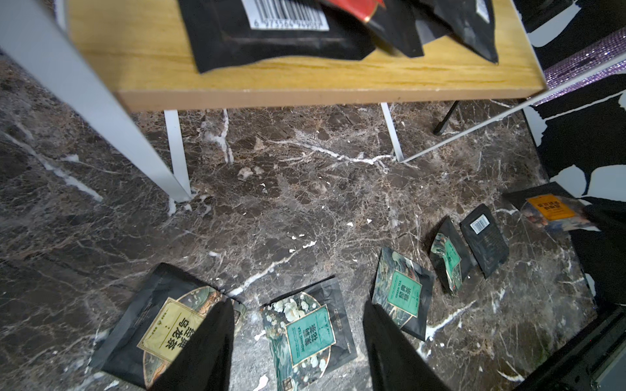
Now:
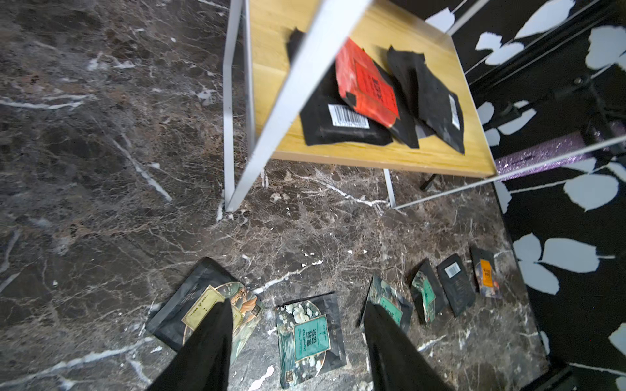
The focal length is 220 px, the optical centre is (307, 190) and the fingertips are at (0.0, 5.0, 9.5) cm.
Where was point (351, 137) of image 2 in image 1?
[294, 49]
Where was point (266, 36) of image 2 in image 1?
out of view
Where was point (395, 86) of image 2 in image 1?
out of view
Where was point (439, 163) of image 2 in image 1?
[458, 81]
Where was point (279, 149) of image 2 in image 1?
[135, 86]
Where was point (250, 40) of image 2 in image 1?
out of view
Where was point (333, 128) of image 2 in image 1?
[253, 35]
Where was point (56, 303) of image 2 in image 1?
out of view
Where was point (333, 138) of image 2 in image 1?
[254, 54]
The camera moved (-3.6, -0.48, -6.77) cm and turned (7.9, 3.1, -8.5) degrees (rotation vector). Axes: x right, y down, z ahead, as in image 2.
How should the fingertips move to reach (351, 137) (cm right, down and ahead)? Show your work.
Match in image 1: (294, 49)
Lens distortion: small
Without the rotation = (294, 49) rotated by (-7.9, -3.1, 8.5) degrees = (301, 87)
Disparity in x = 301 - 351 = -50 px
Pixels from centre = 301 - 307 = -6 px
Depth = (focal length * move right - pixels from centre * move ahead) / disparity = (220 * (-3.6) - (-6) * (-6.77)) / (-50) = (-792 - 40.62) / (-50) = -832.62 / (-50) = 16.7 cm
Right of the camera ≈ 3.4 cm
Down from the camera ≈ -3.8 cm
From the fingertips = (right, down, depth) - fingertips = (3.4, -3.8, 16.7) - (0.0, 5.0, 9.5) = (3.4, -8.8, 7.2) cm
Between the fingers? no
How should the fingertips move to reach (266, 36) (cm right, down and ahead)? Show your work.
Match in image 1: out of view, so can't triangulate
Estimated depth ≈ 15.7 cm
Right of the camera ≈ -2.9 cm
Down from the camera ≈ -10.3 cm
From the fingertips = (right, down, depth) - fingertips = (-2.9, -10.3, 15.7) - (0.0, 5.0, 9.5) = (-2.9, -15.3, 6.2) cm
Between the fingers? no
